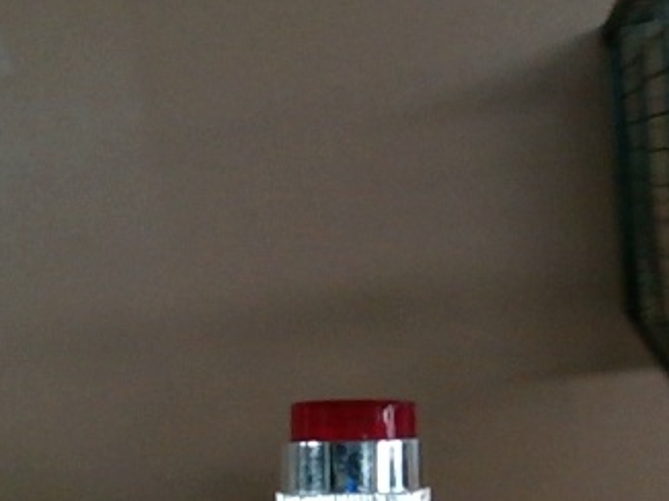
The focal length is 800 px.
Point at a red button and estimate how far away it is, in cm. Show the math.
Position in the image: (321, 417)
Edge pixels: (292, 420), (415, 420)
Size in the image = 415 − 292 = 123 px
Real size ≈ 2.1 cm
Depth = focal length × real size / size in the image = 800 × 2.1 / 123 = 13.7 cm
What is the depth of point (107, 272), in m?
0.48
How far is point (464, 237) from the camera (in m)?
0.45
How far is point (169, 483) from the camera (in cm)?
51.5
